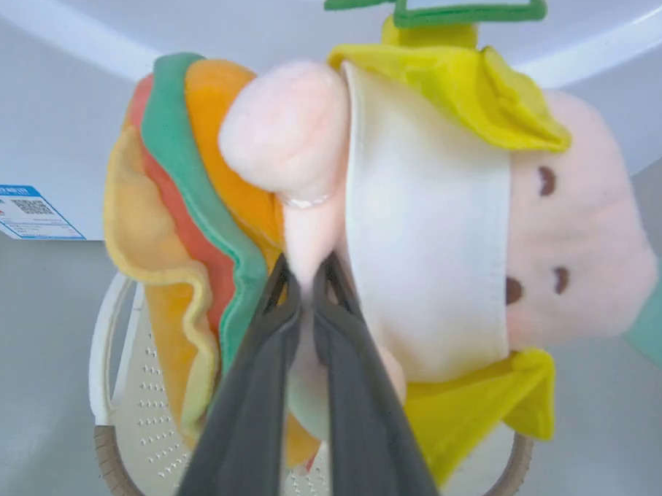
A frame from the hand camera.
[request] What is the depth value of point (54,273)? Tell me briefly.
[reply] Point (54,273) is at a depth of 39.5 centimeters.
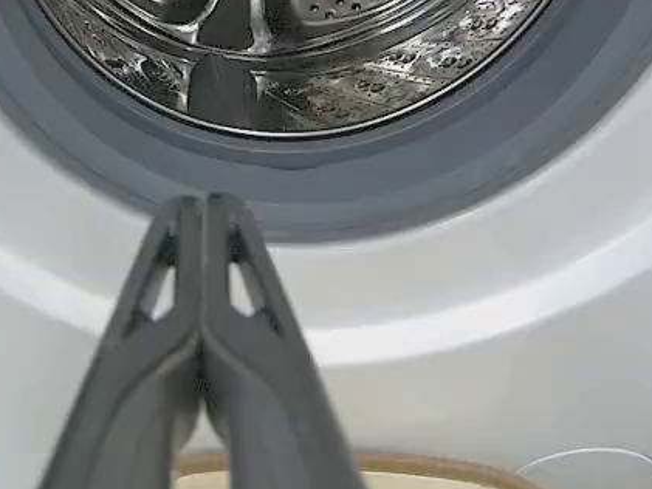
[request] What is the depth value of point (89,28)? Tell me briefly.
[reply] Point (89,28) is at a depth of 41.7 centimeters.
